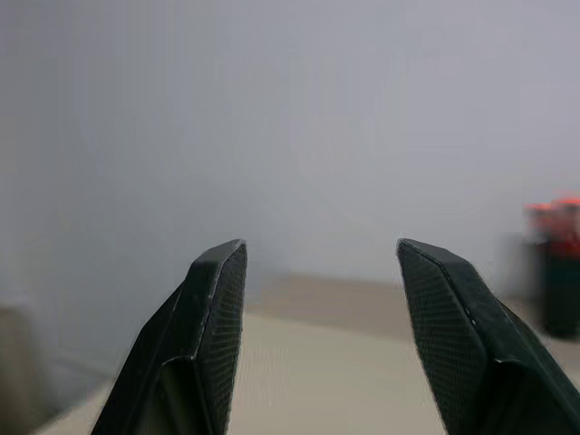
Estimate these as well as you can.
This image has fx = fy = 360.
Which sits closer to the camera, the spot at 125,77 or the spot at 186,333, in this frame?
the spot at 186,333

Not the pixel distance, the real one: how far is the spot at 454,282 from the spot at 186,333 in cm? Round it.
5 cm

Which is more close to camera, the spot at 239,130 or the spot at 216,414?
the spot at 216,414

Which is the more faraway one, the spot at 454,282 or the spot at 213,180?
the spot at 213,180

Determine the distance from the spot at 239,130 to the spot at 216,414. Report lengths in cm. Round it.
73 cm

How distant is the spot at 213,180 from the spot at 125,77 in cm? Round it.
33 cm

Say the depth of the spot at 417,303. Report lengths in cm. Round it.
9 cm

